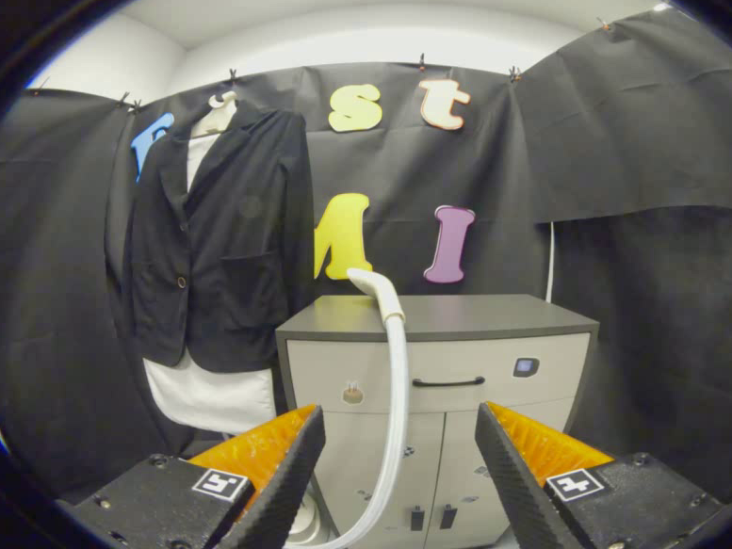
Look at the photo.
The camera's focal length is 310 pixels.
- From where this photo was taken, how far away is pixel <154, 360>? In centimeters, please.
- about 52.5 centimeters
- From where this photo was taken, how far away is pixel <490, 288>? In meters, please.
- about 1.004 meters
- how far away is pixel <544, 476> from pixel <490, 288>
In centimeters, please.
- about 101.1 centimeters
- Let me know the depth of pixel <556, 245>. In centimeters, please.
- about 89.7 centimeters
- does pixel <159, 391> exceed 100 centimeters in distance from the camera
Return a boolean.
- false
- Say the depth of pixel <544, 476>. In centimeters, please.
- about 6.5 centimeters
